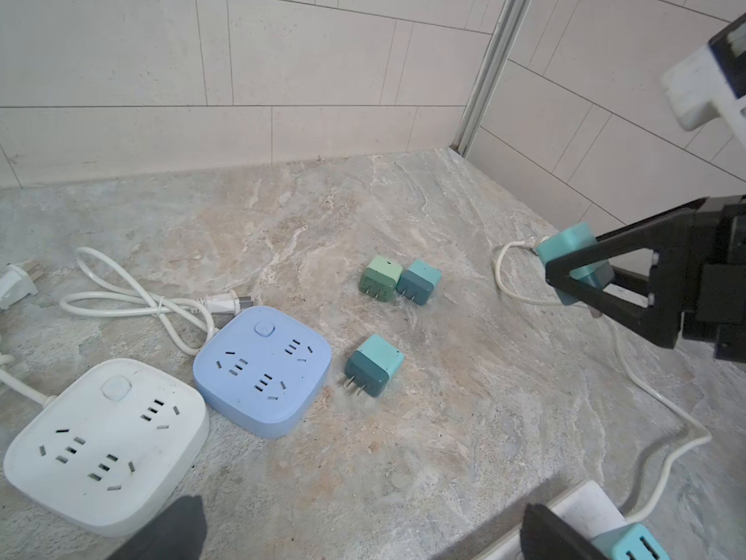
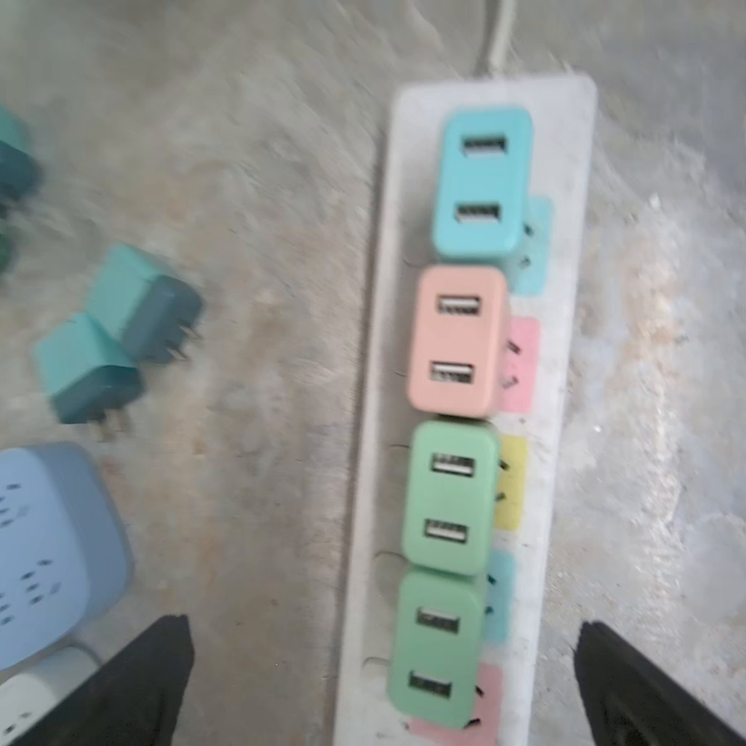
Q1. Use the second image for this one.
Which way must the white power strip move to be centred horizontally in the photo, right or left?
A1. Left

